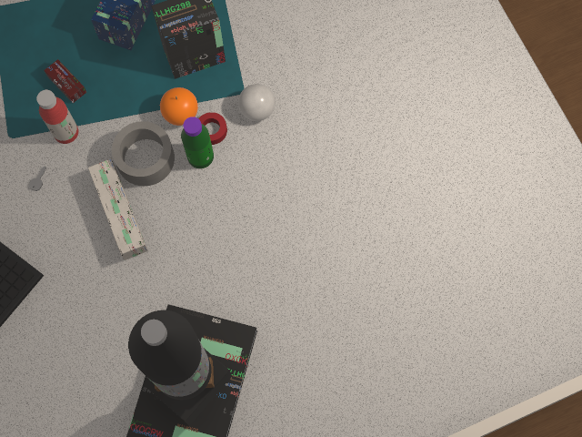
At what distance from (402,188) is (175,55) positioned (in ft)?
1.527

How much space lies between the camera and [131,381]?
156.4cm

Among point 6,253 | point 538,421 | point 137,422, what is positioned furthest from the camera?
point 538,421

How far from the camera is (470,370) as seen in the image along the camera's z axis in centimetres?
156.5

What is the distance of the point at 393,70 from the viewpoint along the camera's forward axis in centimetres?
173.9

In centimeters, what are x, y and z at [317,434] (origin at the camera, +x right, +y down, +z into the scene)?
(4.4, 35.4, 153.5)

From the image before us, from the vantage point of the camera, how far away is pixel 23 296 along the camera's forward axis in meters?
1.598

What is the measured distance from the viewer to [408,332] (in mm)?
1586

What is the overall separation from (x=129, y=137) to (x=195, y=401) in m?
0.495

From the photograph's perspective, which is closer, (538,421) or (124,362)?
(124,362)

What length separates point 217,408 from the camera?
152.3 cm

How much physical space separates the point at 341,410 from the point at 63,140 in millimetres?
685

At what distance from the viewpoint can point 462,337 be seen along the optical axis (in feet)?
5.194

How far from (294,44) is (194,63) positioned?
0.194 metres

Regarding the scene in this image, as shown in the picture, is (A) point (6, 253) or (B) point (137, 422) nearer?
(B) point (137, 422)

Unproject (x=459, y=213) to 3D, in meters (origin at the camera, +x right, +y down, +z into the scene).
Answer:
(0.298, -0.009, 1.652)

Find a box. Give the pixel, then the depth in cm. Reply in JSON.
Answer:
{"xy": [117, 209], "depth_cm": 161.7}

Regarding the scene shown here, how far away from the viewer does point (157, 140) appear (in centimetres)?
168.6
